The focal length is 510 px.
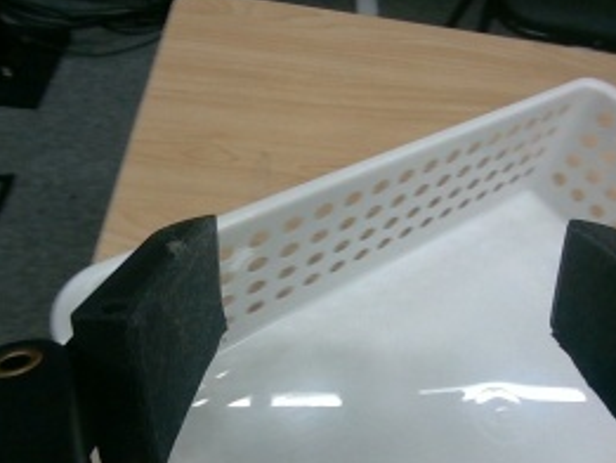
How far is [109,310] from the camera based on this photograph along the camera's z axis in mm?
70

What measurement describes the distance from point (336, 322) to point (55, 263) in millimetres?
851

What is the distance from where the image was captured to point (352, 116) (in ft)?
1.179

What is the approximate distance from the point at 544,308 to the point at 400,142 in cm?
14.4

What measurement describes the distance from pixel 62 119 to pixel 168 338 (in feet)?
4.135

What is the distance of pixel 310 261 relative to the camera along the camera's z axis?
23.2 centimetres

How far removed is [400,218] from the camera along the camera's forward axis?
0.253 metres

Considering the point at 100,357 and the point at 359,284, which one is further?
the point at 359,284

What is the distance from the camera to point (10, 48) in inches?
49.34

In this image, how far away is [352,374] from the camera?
0.237 meters

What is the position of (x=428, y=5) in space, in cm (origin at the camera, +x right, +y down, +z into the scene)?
(41.9, -78.2, 175.4)

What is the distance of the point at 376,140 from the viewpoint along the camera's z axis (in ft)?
1.137

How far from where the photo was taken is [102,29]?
142.6cm

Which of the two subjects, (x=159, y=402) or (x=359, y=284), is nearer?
(x=159, y=402)

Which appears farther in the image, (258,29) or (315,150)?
(258,29)

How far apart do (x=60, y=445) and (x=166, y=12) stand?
1.620 m

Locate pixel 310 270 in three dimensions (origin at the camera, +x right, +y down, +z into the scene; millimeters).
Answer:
(2, 18, 237)

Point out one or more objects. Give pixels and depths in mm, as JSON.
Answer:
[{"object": "basket", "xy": [501, 175], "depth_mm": 293}]
